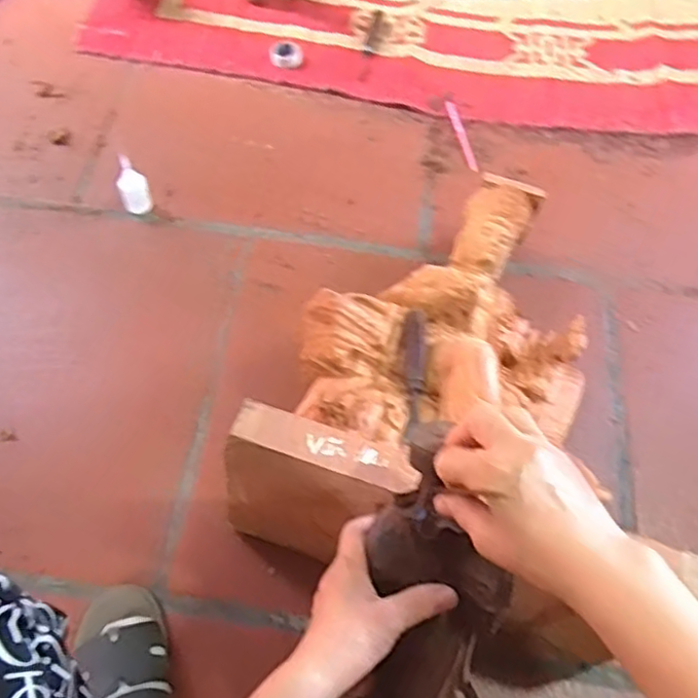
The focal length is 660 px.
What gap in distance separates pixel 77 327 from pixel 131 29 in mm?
617

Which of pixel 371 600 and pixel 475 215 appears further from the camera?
pixel 475 215

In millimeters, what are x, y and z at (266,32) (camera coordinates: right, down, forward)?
(-148, -562, 1171)

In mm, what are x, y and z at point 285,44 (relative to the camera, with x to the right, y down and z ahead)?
(-110, -517, 1121)

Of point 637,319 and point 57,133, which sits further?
point 57,133

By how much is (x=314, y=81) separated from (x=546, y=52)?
422mm

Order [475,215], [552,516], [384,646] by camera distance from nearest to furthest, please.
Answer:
[552,516] < [384,646] < [475,215]

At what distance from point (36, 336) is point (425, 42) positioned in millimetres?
833

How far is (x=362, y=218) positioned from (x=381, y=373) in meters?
0.365

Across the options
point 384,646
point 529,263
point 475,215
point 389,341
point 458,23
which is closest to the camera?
point 384,646

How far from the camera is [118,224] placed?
95.3 cm

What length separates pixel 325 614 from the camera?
1.538 ft

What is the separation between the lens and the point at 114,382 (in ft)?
2.811

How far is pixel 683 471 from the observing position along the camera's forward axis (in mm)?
821

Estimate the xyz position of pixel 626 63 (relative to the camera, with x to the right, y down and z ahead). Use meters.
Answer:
(0.482, -0.498, 1.193)

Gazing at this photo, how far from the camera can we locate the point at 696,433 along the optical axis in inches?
33.16

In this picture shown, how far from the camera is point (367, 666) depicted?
44.8cm

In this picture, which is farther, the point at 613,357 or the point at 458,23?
the point at 458,23

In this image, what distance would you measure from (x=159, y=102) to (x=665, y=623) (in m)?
1.034

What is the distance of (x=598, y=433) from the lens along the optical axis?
32.89 inches

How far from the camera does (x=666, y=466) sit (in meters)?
0.823

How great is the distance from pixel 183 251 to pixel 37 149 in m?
0.307

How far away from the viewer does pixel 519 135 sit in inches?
42.27
